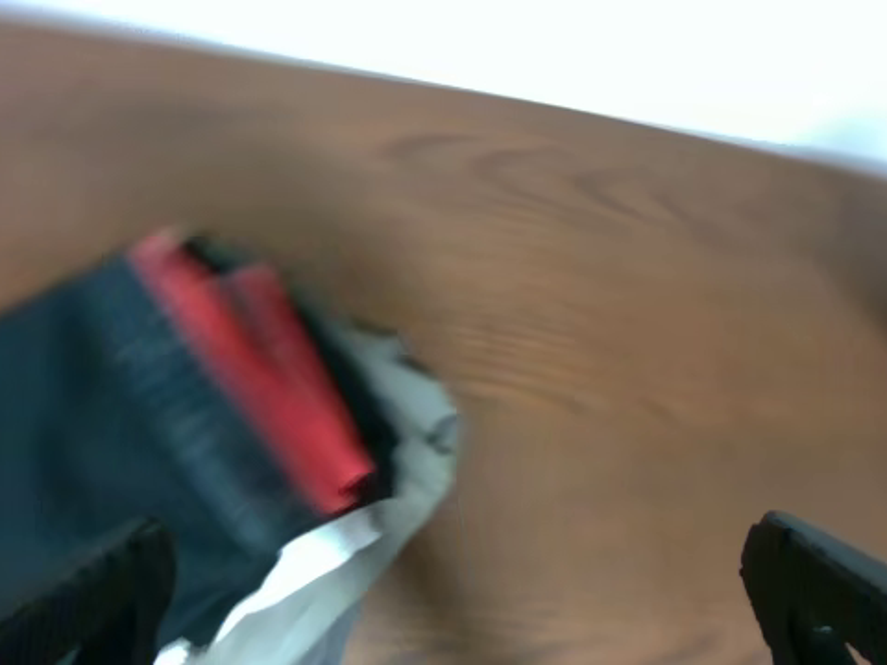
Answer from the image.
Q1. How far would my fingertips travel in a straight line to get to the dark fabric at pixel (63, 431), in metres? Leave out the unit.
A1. 0.255

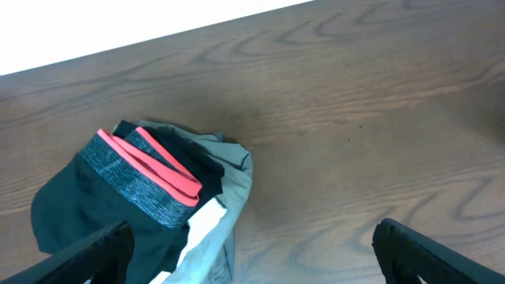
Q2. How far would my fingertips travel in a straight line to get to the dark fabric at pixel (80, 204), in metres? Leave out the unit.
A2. 0.311

